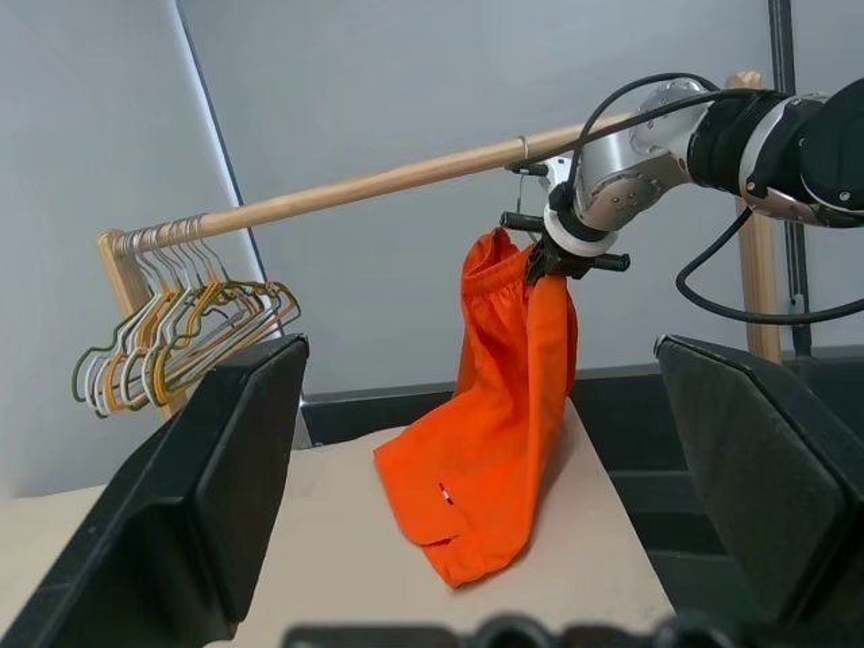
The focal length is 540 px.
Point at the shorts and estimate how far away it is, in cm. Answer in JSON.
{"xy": [498, 404], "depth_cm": 56.4}
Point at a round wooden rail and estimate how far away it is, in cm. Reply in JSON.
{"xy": [377, 181], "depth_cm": 56.7}
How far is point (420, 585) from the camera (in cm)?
39.2
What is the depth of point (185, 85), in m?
1.334
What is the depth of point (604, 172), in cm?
38.3
